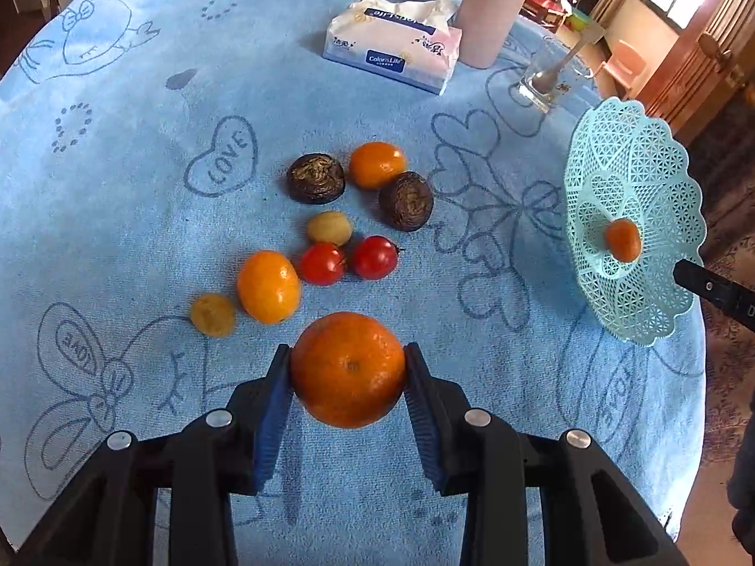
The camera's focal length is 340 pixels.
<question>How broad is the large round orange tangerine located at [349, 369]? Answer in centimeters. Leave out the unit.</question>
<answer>3.8</answer>
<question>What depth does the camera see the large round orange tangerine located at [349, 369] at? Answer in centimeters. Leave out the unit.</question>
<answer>10.1</answer>
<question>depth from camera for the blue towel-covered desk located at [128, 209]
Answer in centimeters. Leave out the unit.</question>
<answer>22.3</answer>
